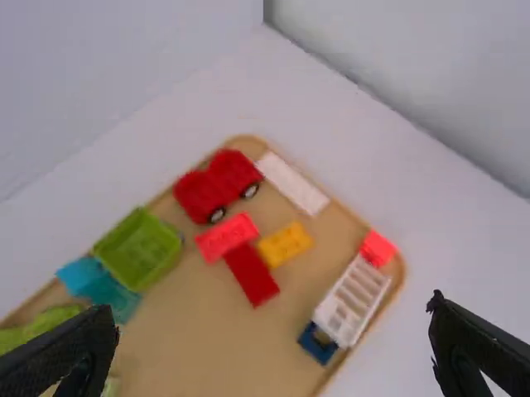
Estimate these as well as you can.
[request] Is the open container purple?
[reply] No, it's green.
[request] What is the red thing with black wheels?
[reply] It is a small toy vehicle.
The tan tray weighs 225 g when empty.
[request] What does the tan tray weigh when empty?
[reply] The tan tray weighs 225 g when empty.
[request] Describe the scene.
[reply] A tan tray with rounded corners sits on a pale surface, holding colourful toy-like blocks, a small wheeled toy and a green open container. Two dark gripper fingers reach in from the lower corners of the view.
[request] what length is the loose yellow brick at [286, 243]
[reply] About 5.4 centimeters
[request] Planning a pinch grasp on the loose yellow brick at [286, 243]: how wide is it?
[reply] About 3.4 centimeters
